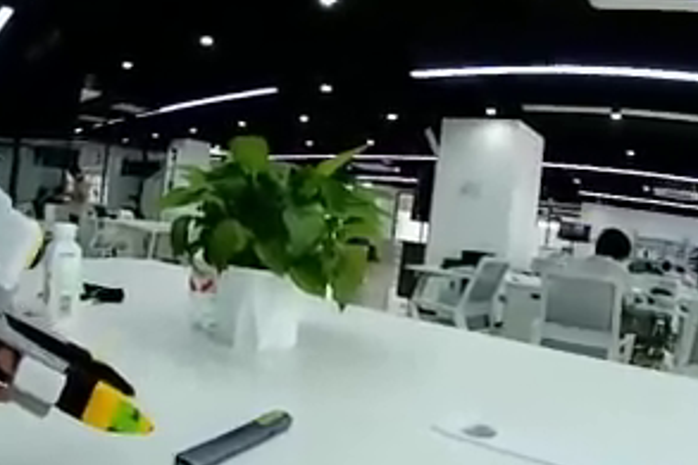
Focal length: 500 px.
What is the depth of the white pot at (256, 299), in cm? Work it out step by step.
Real span ≈ 13.4 cm
Edges: (215, 308), (298, 308)
Span in the image = 298 - 215 = 83 px
Depth = focal length * real span / span in the image = 500 * 13.4 / 83 = 80.7 cm
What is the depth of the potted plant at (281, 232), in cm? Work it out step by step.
Real span ≈ 25.1 cm
Edges: (233, 142), (314, 294)
Span in the image = sqrt((314 - 233)^2 + (294 - 142)^2) = 172 px
Depth = focal length * real span / span in the image = 500 * 25.1 / 172 = 73.0 cm
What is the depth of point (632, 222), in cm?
502.1
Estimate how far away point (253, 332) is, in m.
0.755
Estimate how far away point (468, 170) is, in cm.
495.6
